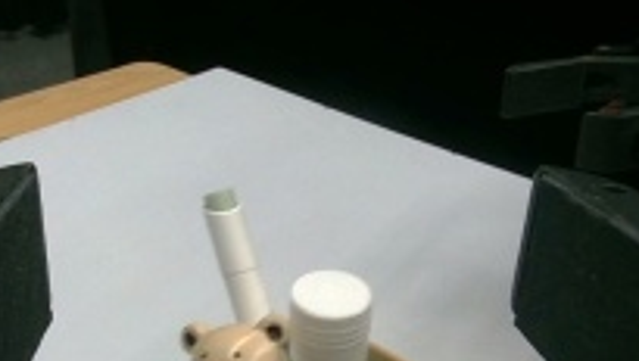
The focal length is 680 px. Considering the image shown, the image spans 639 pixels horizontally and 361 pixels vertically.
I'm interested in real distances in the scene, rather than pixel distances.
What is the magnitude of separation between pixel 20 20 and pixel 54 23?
0.554 feet

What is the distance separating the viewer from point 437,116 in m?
0.99

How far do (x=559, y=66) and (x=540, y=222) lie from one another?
0.25 m

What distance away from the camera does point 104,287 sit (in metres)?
0.35

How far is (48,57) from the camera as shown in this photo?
2.34 metres

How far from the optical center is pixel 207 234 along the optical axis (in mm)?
420

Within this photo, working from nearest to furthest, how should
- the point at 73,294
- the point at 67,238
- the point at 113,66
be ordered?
the point at 73,294, the point at 67,238, the point at 113,66

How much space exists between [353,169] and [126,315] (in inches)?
9.56

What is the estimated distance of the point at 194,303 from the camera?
35.9 centimetres

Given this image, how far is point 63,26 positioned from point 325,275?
8.833 ft

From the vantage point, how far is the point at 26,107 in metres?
0.58

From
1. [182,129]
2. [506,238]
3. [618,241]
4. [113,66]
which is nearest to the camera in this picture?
[618,241]

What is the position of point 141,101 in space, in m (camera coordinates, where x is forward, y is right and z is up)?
(0.586, -0.156, 0.069)

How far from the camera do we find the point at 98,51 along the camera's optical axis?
1.53 meters

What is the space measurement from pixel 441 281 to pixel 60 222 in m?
0.24

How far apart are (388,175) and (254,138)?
4.38 inches

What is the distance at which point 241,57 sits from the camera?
1.25 meters

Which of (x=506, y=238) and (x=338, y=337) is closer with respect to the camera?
(x=338, y=337)

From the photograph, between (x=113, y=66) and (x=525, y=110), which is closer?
(x=525, y=110)

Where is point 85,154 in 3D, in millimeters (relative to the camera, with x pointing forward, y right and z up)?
(485, -172, 20)

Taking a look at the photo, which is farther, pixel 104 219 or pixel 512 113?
pixel 104 219

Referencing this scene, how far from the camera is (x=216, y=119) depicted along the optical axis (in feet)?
1.88

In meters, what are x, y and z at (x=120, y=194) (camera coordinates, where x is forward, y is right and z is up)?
(0.444, -0.134, -0.009)
